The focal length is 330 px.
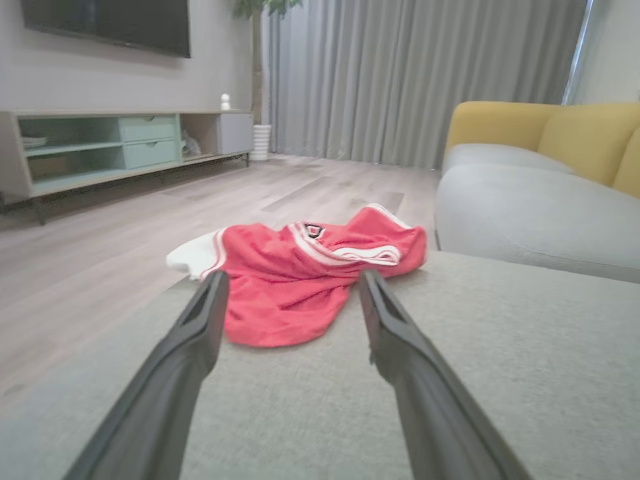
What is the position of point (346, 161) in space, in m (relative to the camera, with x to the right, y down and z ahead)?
(0.296, -0.901, 3.842)

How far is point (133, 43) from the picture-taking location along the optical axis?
1.965 meters

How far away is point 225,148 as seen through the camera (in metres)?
2.670

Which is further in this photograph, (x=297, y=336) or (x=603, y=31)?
(x=603, y=31)

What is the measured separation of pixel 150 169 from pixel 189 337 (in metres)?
2.177

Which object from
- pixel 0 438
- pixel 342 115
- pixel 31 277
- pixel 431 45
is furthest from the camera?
pixel 342 115

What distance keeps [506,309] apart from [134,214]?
1790 millimetres

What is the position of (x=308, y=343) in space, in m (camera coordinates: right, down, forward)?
(-0.010, 0.086, 0.268)

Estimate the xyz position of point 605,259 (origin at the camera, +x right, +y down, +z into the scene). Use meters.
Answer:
(0.511, 0.036, 0.609)

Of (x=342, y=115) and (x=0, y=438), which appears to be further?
(x=342, y=115)

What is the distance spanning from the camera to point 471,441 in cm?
5.6

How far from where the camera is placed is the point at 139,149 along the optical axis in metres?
1.870

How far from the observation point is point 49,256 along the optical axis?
1.156 metres

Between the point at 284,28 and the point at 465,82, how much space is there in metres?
2.001

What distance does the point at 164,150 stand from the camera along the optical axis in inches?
80.76

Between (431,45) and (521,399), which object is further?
(431,45)

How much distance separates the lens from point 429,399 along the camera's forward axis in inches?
2.59

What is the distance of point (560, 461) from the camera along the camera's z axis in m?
0.187

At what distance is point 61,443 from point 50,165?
1968 mm

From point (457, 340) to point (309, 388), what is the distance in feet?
0.441

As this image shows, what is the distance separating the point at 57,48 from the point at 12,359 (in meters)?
1.730

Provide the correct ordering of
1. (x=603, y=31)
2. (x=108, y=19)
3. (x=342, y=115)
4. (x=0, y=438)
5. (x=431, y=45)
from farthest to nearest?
(x=342, y=115) > (x=431, y=45) > (x=603, y=31) > (x=108, y=19) > (x=0, y=438)

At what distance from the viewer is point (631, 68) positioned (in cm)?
207.7
